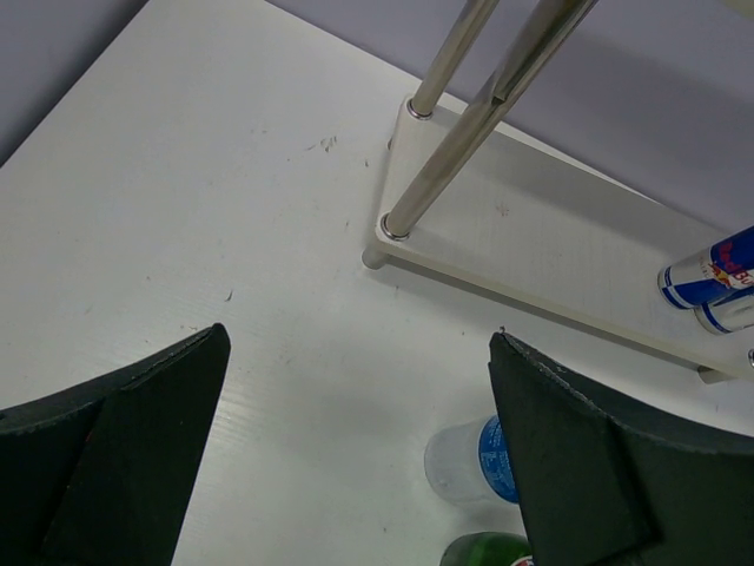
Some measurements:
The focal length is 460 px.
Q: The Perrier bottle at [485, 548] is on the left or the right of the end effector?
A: right
